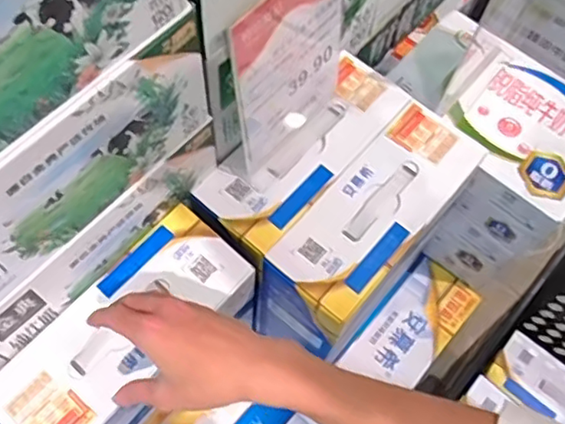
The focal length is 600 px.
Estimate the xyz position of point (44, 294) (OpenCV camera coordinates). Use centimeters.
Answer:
(-21.1, 7.3, 52.8)

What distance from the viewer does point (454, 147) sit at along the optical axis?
67.9cm

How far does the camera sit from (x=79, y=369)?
1.845ft

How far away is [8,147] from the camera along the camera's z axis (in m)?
0.379

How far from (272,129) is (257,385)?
1.010 ft

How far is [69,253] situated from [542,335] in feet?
2.794

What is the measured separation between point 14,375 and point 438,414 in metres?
0.384

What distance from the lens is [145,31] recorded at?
410 millimetres

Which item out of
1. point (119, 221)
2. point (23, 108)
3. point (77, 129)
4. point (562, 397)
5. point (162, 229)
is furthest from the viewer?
point (562, 397)

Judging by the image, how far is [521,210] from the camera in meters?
0.721

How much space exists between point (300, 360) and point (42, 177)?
219mm

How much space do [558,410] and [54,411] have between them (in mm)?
796

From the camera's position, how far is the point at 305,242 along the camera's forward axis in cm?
62.0

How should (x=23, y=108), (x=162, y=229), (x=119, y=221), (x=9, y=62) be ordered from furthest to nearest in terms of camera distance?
(x=162, y=229) → (x=119, y=221) → (x=23, y=108) → (x=9, y=62)

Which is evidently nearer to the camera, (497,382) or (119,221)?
(119,221)

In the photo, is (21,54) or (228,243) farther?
(228,243)

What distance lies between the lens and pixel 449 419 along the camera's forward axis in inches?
15.61

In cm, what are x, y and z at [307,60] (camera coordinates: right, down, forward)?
(2.4, -14.8, 59.1)

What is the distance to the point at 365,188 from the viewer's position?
656mm

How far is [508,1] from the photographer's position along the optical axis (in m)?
0.974

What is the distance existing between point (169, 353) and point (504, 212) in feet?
1.605

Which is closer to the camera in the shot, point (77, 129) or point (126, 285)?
point (77, 129)

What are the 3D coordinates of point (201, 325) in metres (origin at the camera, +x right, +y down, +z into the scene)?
(-0.057, 0.079, 0.420)
